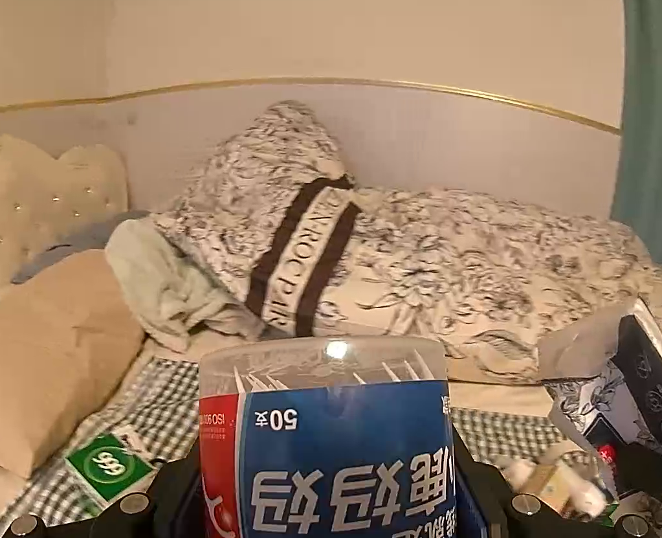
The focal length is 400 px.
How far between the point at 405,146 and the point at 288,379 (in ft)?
4.451

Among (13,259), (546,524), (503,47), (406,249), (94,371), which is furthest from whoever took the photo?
(503,47)

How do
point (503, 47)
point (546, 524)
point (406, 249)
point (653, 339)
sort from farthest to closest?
point (503, 47) > point (406, 249) > point (653, 339) > point (546, 524)

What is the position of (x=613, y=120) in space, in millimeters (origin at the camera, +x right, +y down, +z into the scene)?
(999, -576, 1098)

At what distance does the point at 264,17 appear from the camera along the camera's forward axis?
1.287 metres

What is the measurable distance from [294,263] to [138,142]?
1.286 m

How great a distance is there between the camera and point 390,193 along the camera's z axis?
1060 mm

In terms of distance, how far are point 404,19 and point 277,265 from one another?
106.6 cm

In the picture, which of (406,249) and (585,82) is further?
(585,82)

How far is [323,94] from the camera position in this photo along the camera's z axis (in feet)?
4.370

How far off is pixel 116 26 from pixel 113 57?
157 mm

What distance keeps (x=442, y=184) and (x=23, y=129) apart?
1.539 meters

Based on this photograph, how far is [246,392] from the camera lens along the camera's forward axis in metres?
0.070

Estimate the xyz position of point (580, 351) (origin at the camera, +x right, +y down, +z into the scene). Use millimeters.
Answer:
(110, 32, 148)

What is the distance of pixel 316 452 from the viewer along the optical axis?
6.4cm

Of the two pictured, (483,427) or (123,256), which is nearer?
(483,427)

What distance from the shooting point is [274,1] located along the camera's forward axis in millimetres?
1258

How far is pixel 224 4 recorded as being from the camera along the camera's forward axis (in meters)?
1.294

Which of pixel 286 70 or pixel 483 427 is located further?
pixel 286 70

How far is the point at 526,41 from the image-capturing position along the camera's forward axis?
1102 mm

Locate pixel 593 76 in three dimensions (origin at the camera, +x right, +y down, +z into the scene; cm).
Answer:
(91.2, -71.9, 106.9)

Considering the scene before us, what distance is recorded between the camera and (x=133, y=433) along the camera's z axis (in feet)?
1.625

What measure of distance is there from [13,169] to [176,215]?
788 millimetres
